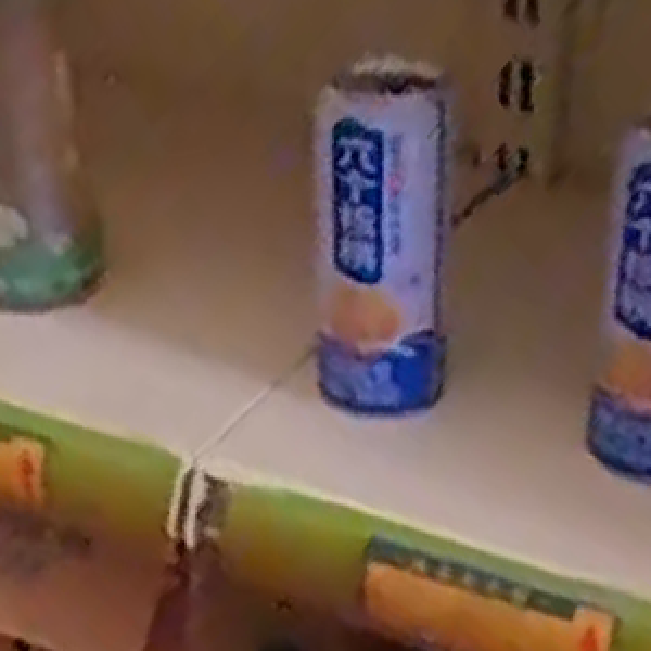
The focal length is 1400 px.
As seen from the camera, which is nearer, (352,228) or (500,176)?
(352,228)

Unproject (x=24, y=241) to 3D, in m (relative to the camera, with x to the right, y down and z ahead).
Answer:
(-0.132, -0.037, 0.618)

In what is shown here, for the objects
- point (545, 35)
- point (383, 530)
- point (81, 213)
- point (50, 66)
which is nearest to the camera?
point (383, 530)

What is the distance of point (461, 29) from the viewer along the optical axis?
0.797 m

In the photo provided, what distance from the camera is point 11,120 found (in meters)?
0.607

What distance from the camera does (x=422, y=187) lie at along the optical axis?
51.7 cm

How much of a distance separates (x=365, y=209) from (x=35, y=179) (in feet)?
0.576

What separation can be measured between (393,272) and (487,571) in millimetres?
120

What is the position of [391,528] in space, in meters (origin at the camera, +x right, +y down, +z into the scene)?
(0.023, 0.072, 0.493)

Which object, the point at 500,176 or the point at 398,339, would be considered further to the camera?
the point at 500,176

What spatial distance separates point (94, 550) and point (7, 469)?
0.092m

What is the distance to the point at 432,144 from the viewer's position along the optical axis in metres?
0.508

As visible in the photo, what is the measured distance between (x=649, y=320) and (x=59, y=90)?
27.2 centimetres

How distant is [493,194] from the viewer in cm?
85.5

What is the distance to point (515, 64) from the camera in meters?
0.797

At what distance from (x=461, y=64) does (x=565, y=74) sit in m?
0.060

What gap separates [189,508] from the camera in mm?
540

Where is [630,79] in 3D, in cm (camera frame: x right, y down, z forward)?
(15.3, -12.4, 70.5)

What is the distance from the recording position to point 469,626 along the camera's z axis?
0.483m

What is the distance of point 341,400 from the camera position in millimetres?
572

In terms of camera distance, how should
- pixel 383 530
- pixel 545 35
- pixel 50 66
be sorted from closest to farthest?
pixel 383 530 → pixel 50 66 → pixel 545 35

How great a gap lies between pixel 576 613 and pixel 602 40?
0.376m

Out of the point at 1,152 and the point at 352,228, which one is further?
the point at 1,152
